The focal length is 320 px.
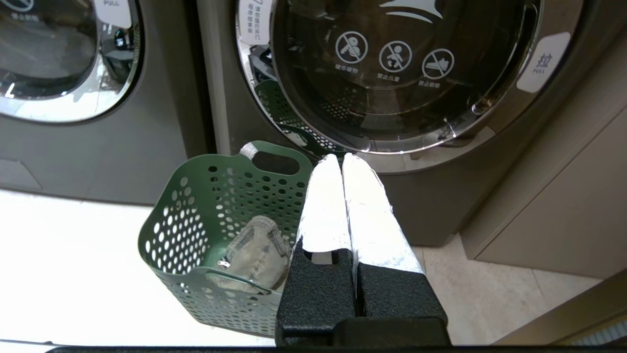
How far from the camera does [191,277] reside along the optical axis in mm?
503

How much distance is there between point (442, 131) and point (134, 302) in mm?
797

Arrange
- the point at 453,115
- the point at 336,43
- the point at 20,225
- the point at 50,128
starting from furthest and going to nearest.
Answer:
the point at 20,225, the point at 50,128, the point at 453,115, the point at 336,43

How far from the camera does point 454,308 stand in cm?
85.6

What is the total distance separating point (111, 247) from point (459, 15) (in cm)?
94.8

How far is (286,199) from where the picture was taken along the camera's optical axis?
74.7cm

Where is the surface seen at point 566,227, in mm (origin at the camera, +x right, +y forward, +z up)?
(642, 808, -130)

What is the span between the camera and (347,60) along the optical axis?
1.825ft

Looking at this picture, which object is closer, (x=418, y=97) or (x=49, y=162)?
(x=418, y=97)

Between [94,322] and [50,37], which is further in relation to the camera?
[94,322]

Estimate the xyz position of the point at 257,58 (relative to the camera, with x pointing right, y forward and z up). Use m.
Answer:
(-0.097, 0.558, 0.204)

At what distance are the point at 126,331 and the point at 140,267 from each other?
0.154 meters

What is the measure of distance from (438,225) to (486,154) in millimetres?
268

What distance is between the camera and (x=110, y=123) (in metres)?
0.715

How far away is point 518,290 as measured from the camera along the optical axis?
3.027ft

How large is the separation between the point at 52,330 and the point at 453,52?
3.266ft

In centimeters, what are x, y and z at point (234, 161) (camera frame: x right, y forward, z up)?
(-16.7, 68.7, 3.3)

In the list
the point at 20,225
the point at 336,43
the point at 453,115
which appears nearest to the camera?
the point at 336,43

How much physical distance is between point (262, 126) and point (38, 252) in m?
0.685

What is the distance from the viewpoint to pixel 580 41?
1.645ft

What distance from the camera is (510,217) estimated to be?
0.807m

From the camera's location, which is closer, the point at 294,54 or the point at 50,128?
the point at 294,54

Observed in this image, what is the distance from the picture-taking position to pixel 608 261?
883 millimetres
